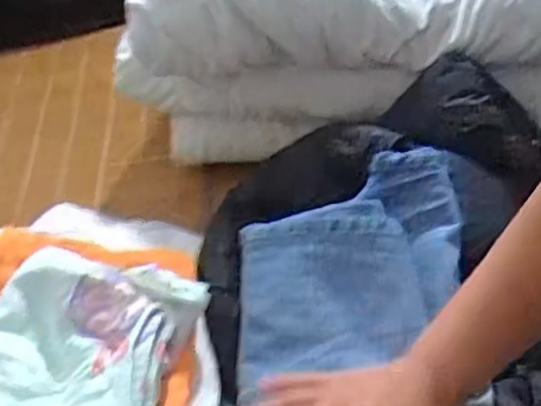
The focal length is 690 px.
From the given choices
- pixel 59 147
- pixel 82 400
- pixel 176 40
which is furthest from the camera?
pixel 59 147

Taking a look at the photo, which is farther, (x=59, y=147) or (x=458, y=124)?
(x=59, y=147)

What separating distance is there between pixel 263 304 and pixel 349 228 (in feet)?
0.323

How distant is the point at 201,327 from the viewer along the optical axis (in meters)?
0.611

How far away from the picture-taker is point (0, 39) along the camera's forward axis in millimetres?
1390

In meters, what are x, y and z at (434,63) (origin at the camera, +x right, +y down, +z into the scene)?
(0.163, -0.137, 0.666)

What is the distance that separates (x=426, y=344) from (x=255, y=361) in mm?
164

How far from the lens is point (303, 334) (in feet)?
1.851

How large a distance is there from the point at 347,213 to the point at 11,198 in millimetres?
659

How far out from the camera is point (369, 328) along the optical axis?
540 millimetres

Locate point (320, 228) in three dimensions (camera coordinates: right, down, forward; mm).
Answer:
(44, 22, 584)

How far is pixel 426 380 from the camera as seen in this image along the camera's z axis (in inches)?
17.99

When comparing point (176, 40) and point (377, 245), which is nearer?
point (377, 245)

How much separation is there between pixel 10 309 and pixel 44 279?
1.35 inches

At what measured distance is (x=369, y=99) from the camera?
0.726 metres

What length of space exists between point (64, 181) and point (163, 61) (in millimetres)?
387

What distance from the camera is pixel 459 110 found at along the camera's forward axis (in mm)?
643

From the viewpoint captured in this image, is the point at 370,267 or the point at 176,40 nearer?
the point at 370,267

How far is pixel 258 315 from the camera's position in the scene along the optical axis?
0.592 meters

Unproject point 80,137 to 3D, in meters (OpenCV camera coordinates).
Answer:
(-0.273, -0.095, 1.052)

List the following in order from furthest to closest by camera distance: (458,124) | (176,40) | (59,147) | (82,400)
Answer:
1. (59,147)
2. (176,40)
3. (458,124)
4. (82,400)

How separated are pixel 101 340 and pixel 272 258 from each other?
0.153 meters

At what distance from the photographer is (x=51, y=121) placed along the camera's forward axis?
40.81 inches
